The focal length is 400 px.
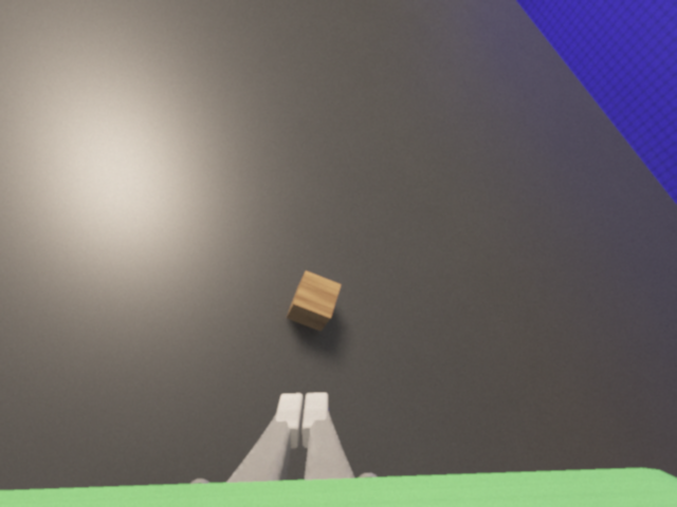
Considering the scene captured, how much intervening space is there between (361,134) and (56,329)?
25.5 centimetres

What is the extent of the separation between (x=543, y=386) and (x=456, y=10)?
1.514 feet

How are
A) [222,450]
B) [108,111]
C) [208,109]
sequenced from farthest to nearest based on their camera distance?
1. [208,109]
2. [108,111]
3. [222,450]

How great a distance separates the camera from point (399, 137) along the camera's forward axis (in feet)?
1.166

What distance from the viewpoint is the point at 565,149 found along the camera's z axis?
421mm

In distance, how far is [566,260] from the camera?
0.338m

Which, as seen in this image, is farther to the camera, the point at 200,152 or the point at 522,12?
the point at 522,12

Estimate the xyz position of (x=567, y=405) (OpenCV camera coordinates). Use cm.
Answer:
(15.3, 10.1, 26.9)

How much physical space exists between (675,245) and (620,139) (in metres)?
0.142

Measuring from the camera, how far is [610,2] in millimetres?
540

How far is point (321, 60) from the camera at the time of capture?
378 millimetres

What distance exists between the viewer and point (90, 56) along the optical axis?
301 mm

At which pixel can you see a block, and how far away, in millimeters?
(313,301), 229 millimeters

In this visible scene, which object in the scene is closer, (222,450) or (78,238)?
(222,450)

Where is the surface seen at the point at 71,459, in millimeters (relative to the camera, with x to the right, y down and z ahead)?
(-120, 93, 182)

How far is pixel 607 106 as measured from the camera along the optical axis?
0.561 meters

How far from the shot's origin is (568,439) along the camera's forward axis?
257 mm

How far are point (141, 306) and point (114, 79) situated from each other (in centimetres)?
18.3
